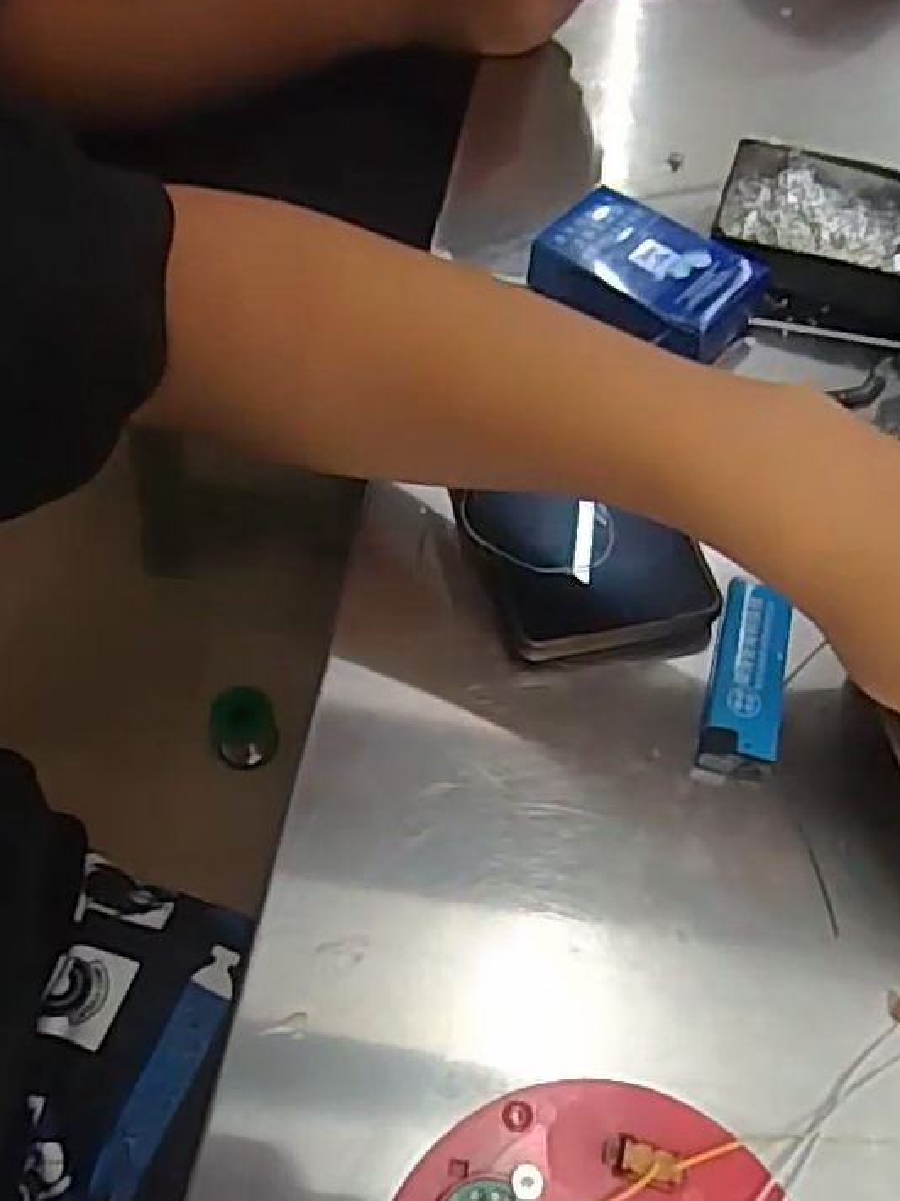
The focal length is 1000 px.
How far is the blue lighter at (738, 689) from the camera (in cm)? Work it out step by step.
Edges: (761, 583), (729, 776)
Actual span ≈ 6.8 cm
Span in the image = sqrt((761 - 729)^2 + (776 - 583)^2) = 196 px
Depth = focal length * actual span / span in the image = 1000 * 6.8 / 196 = 34.7 cm
